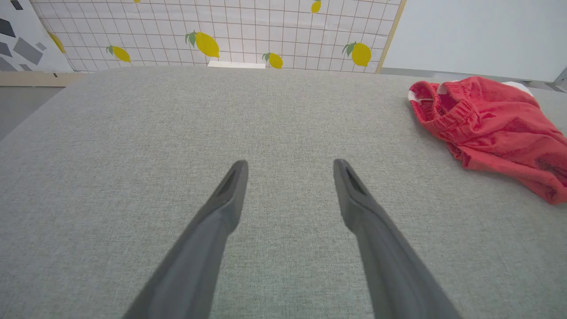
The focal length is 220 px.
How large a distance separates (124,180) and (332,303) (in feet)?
0.657

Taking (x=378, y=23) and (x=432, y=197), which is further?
(x=378, y=23)

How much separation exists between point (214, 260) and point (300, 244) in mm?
106

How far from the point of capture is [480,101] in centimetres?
27.5

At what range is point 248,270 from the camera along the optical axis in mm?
150

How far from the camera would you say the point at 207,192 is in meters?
0.187

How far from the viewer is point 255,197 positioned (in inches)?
7.35

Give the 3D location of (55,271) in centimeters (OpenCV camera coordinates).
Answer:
(-16.1, 8.6, 14.1)

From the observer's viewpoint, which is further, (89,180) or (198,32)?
(198,32)

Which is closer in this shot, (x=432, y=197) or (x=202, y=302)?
(x=202, y=302)

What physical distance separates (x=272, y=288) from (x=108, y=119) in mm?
264

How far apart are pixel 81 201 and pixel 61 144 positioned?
98 millimetres

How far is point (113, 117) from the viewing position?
0.255 meters

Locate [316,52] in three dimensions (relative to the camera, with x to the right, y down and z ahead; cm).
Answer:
(12.7, -38.2, 83.3)

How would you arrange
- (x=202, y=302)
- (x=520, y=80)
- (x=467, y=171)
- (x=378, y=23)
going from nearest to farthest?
(x=202, y=302), (x=467, y=171), (x=378, y=23), (x=520, y=80)

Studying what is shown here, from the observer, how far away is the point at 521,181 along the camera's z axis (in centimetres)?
21.4

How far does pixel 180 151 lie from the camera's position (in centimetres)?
21.8

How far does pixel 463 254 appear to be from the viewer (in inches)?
6.46

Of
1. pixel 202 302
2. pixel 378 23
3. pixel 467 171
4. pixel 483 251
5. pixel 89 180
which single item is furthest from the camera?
pixel 378 23

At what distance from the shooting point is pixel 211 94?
0.969 feet

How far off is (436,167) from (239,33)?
0.779 meters

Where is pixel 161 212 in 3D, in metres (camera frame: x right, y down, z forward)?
(-0.100, 0.051, 0.174)

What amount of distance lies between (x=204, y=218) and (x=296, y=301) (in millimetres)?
108
